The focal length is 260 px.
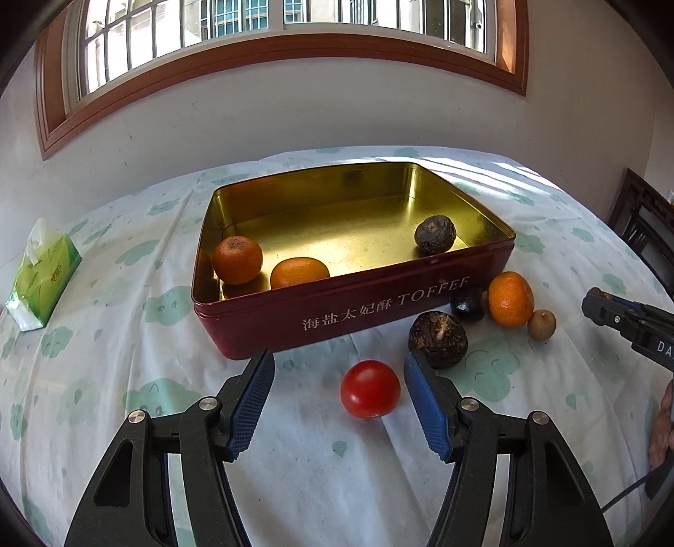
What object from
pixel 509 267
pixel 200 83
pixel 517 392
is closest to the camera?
pixel 517 392

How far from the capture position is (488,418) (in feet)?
0.212

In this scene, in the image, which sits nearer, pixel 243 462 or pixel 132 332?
pixel 243 462

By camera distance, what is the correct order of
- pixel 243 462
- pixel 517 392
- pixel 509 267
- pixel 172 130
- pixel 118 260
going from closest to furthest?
pixel 243 462 → pixel 517 392 → pixel 509 267 → pixel 118 260 → pixel 172 130

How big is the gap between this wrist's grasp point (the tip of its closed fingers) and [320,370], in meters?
0.027

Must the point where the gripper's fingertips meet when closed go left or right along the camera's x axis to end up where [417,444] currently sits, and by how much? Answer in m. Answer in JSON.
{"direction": "right", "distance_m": 0.042}

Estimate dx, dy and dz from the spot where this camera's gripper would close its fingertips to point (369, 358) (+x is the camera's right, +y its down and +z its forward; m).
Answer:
(0.019, 0.010, 0.023)

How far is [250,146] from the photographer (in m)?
0.534

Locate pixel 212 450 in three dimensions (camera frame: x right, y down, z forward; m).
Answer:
(-0.034, 0.045, 0.054)

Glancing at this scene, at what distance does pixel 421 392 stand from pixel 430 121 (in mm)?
724

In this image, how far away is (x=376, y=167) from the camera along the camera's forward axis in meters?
0.277

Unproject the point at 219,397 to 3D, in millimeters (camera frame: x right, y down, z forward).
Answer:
(-41, 39, 77)

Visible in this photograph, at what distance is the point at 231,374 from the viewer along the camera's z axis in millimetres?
145

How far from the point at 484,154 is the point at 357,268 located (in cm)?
57.7

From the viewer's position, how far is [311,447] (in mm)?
114

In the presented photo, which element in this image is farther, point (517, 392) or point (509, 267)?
point (509, 267)

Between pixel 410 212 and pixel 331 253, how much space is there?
0.119 metres

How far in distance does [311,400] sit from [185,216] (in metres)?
0.300

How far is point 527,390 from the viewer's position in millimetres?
127

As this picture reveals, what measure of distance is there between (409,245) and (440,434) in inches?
7.68

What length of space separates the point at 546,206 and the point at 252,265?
476 mm

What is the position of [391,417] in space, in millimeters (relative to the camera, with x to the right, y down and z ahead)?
(28, 72, 126)

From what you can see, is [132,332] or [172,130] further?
[172,130]

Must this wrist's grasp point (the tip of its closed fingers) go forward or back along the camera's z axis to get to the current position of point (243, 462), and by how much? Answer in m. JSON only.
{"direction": "back", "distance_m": 0.025}

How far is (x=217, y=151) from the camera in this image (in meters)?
0.519

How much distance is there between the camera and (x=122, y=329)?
0.164 metres

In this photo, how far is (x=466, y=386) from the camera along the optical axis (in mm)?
136
